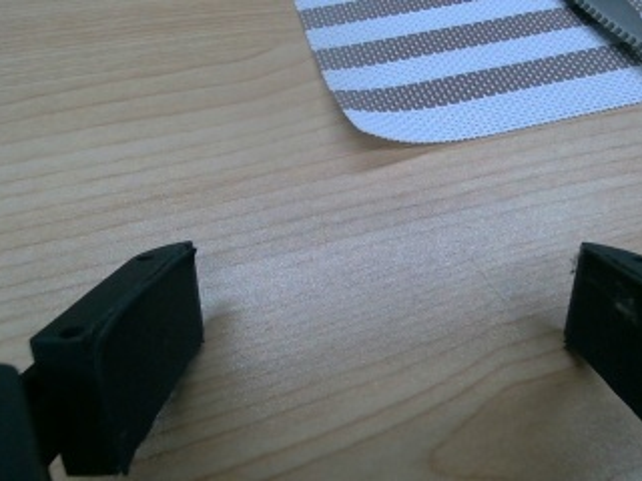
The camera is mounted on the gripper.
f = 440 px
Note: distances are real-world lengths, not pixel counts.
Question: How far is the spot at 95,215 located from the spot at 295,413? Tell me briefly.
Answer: About 7.3 centimetres.

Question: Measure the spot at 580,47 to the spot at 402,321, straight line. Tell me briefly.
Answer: Estimated: 11.7 centimetres.

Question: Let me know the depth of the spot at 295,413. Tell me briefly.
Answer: Approximately 9.2 centimetres.

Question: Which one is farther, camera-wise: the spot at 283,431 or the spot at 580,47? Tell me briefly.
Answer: My answer is the spot at 580,47.

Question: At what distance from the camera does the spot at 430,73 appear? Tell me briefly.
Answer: Its depth is about 13.7 centimetres.

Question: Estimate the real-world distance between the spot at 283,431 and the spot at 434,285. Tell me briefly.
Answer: It's about 4.8 centimetres.

